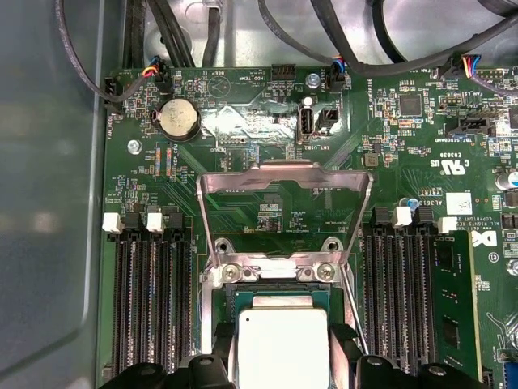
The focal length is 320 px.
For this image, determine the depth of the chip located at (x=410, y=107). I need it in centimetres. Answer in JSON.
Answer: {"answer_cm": 17.0}
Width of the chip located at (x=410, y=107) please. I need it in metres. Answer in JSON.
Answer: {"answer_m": 0.011}
